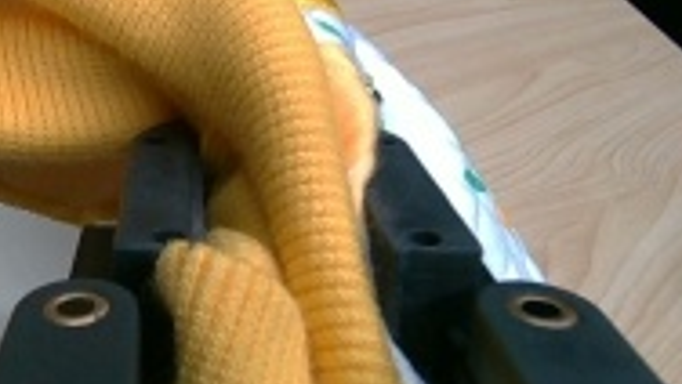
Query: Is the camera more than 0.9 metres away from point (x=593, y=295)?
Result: Nope.
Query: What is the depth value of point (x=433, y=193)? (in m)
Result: Approximately 0.093 metres.
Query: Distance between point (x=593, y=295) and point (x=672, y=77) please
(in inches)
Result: Approximately 9.6 inches.
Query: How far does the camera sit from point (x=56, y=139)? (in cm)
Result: Approximately 10.0 centimetres.
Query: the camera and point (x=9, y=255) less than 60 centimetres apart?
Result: Yep.
